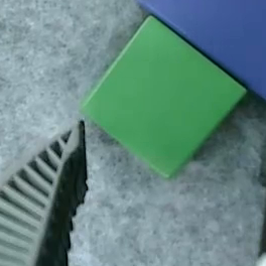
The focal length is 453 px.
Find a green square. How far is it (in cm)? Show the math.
Location: (162, 95)
Endpoints: (125, 147), (199, 52)
Span in the image = √((199 − 125)² + (147 − 52)²) = 120 px
Real span ≈ 3.6 cm
Distance = focal length × real span ÷ span in the image = 453 × 3.6 ÷ 120 = 13.6 cm
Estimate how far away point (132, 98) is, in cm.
13.4
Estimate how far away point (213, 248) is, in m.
0.15
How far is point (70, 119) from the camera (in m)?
0.15
